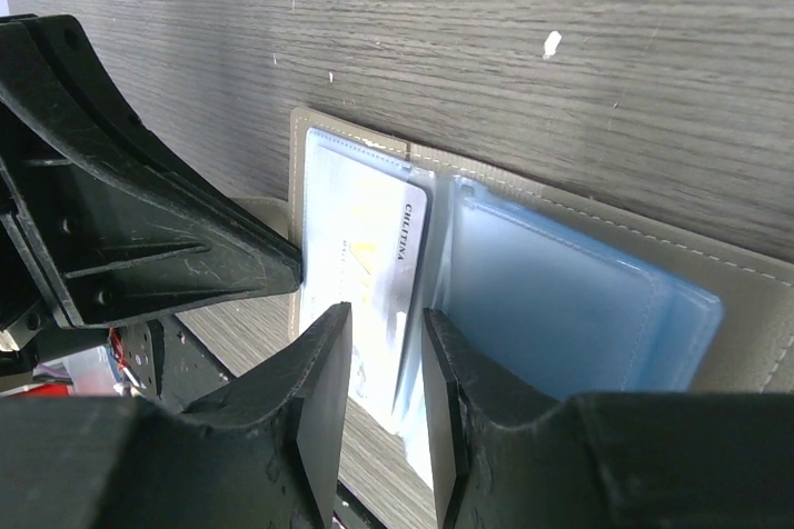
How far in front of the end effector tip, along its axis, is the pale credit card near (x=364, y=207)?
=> Close to 0.03m.
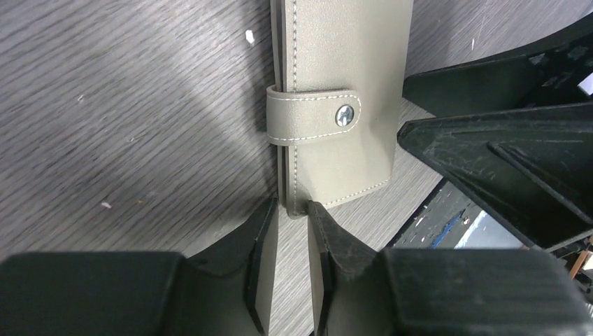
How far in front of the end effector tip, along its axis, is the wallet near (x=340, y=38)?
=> Close to 0.03m.
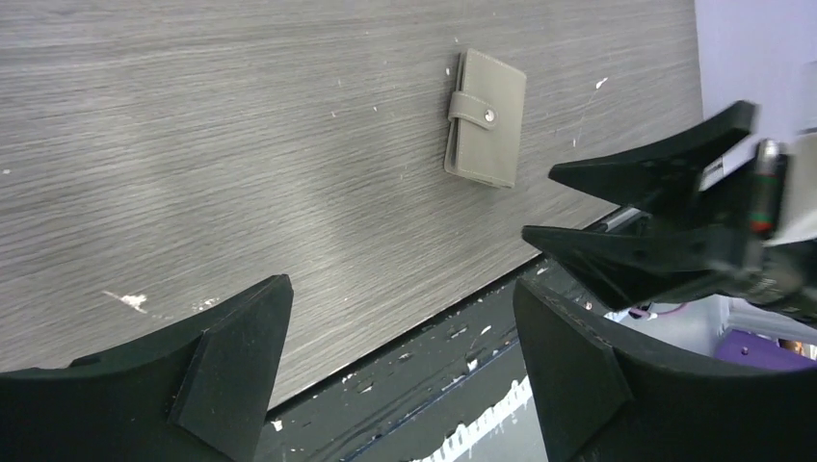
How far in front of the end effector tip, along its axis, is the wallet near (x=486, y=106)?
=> Close to 0.22m.
